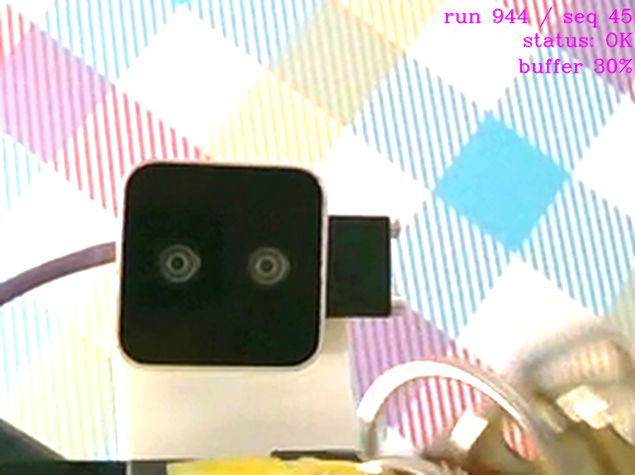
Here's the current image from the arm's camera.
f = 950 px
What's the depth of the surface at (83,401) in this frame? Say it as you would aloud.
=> seventy-five centimetres
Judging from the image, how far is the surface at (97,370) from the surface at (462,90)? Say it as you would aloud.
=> thirty-eight centimetres
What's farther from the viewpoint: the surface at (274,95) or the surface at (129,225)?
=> the surface at (274,95)
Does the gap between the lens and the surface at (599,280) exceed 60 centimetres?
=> yes
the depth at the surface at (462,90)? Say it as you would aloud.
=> eighty-one centimetres
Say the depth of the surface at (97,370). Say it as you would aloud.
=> seventy-five centimetres
